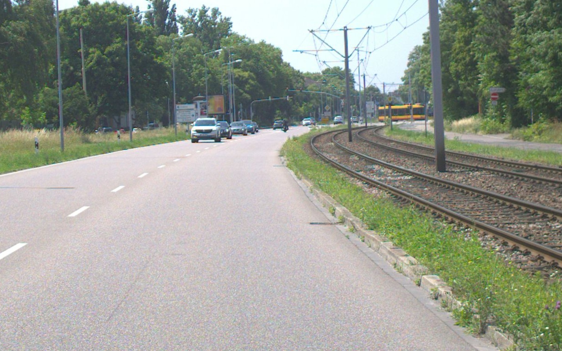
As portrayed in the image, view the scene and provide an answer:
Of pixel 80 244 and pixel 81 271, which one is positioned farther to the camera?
pixel 80 244

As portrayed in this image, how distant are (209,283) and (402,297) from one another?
2104mm

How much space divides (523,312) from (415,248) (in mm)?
6834

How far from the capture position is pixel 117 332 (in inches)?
469

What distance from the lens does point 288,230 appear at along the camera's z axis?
24.3 metres

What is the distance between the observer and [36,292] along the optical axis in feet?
47.8

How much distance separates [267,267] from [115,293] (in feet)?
11.4

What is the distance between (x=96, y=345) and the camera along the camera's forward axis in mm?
11188

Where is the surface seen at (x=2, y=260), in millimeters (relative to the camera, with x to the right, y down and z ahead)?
(-3193, 969, 18150)

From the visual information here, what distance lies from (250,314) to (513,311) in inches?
88.9

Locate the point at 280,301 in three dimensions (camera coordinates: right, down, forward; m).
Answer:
(0.00, 1.12, 14.22)

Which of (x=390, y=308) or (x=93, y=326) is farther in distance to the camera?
(x=390, y=308)

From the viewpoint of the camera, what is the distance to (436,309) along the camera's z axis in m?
13.8

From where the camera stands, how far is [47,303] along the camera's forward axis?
13734mm

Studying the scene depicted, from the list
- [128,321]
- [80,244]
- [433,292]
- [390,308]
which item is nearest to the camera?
[128,321]

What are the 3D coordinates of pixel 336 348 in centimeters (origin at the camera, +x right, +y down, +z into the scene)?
(39, 121, 1121)

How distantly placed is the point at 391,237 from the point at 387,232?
2.63 feet

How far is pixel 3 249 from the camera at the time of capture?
19828mm

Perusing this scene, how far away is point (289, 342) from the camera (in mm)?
11452

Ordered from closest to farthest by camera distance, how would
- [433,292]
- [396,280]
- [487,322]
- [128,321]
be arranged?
[487,322] < [128,321] < [433,292] < [396,280]

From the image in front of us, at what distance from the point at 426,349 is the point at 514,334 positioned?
1126 millimetres

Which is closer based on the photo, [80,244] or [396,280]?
[396,280]

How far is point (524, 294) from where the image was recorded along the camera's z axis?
517 inches
